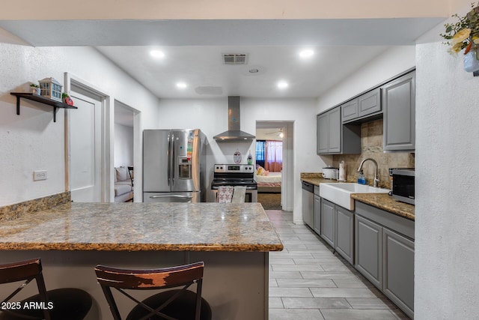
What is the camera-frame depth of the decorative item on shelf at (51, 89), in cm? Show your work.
Edge pixels: (51, 77), (51, 99)
Actual size across the view ≈ 16.5 cm
Size in pixels = 99 − 77 = 22 px
Focal length ≈ 220 px
Depth = focal length × actual size ÷ size in pixels = 220 × 16.5 ÷ 22 = 165.0 cm
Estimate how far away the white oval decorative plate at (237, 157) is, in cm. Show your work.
Edge pixels: (237, 150), (237, 164)
Actual size across the view ≈ 29.2 cm
Size in pixels = 164 − 150 = 14 px
Depth = focal length × actual size ÷ size in pixels = 220 × 29.2 ÷ 14 = 458.9 cm
